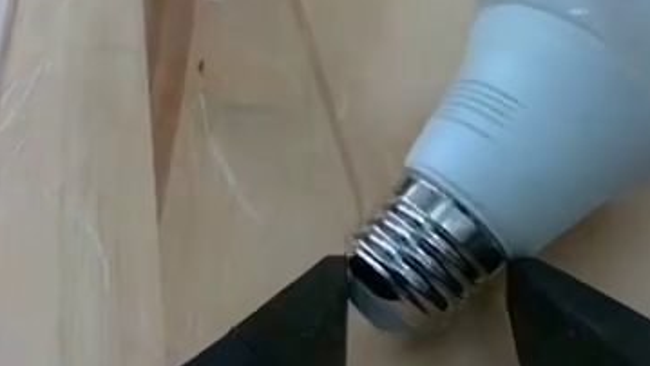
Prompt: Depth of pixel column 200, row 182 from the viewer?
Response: 146 mm

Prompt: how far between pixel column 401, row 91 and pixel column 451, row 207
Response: 62 mm

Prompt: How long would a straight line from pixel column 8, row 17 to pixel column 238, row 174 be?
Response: 110 mm

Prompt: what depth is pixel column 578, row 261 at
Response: 119 mm

